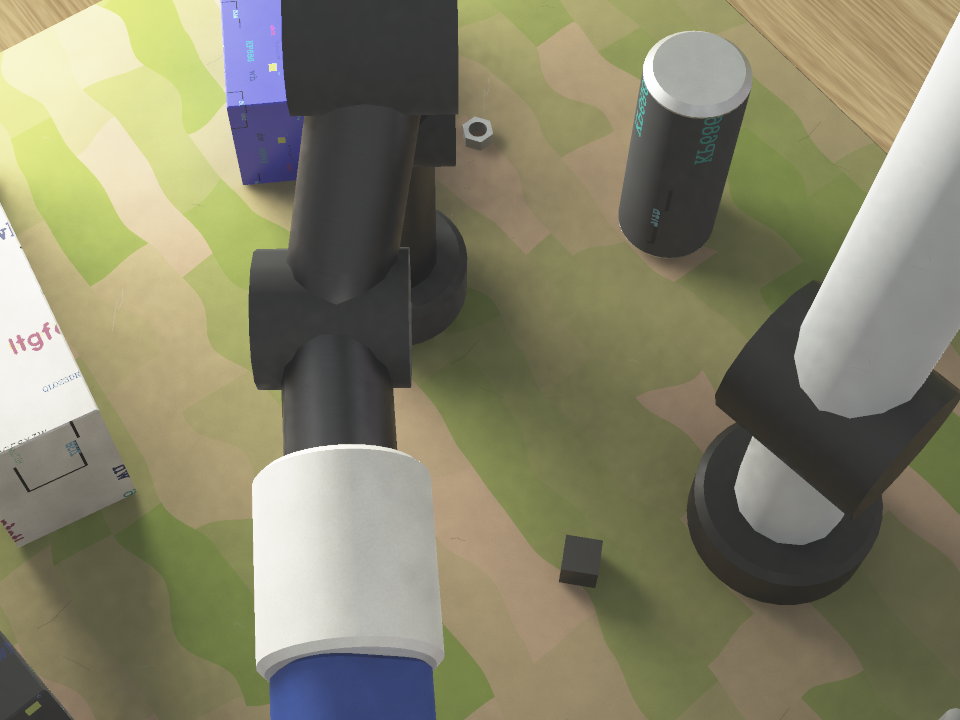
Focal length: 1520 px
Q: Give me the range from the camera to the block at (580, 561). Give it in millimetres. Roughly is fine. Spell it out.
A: seven hundred thirty-five millimetres
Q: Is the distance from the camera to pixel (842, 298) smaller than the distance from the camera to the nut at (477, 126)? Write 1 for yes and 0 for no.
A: 1
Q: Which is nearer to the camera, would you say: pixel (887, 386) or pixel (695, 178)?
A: pixel (887, 386)
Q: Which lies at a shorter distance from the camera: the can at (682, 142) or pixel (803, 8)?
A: the can at (682, 142)
